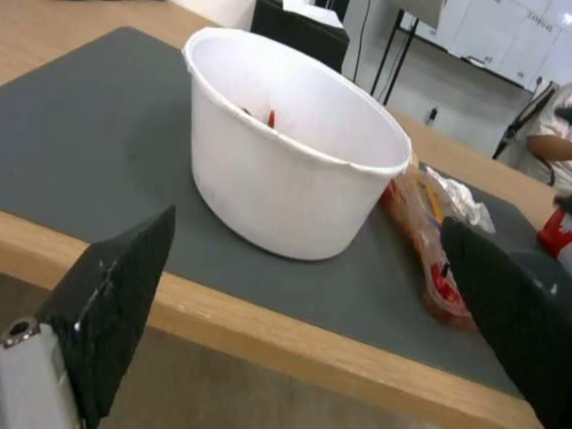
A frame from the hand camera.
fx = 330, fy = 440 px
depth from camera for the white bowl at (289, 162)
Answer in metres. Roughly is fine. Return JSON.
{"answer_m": 0.24}
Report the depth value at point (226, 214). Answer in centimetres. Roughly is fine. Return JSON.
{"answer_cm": 29}
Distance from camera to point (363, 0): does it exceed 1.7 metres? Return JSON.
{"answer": true}
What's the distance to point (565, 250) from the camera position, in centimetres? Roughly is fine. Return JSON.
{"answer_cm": 52}
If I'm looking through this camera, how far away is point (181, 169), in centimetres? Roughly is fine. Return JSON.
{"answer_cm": 33}
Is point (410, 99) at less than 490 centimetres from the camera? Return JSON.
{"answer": true}
